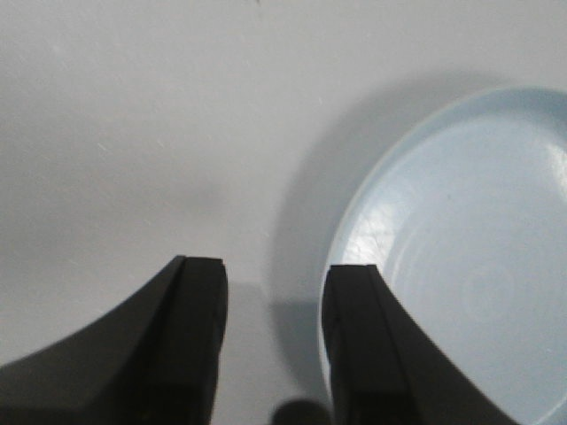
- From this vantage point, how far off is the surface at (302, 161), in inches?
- 7in
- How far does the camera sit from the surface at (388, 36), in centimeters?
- 18cm
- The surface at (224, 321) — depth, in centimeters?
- 10cm
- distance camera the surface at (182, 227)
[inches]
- 7in
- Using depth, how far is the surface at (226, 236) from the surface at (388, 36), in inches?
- 4in
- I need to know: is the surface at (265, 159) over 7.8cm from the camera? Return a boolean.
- true
